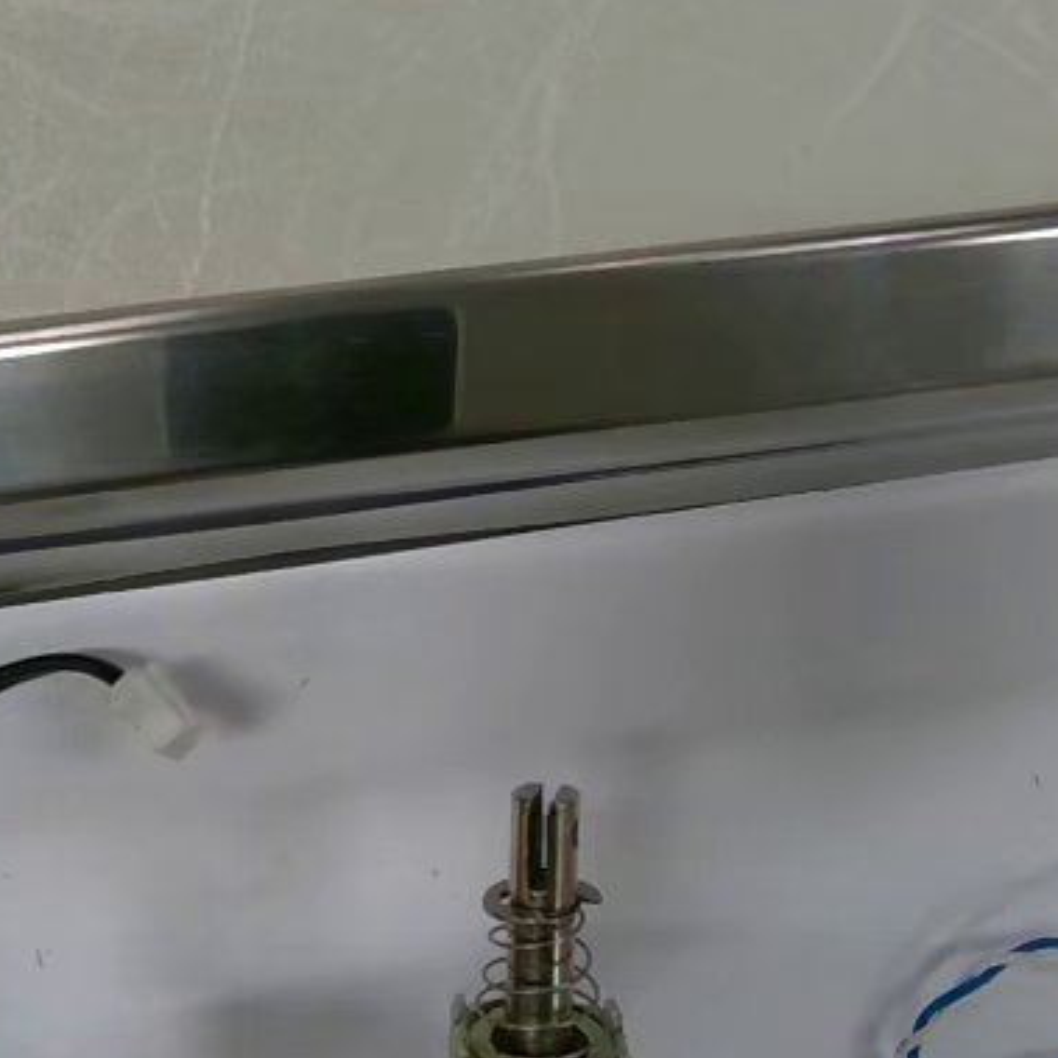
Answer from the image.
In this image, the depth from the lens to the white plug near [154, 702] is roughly 11 centimetres.
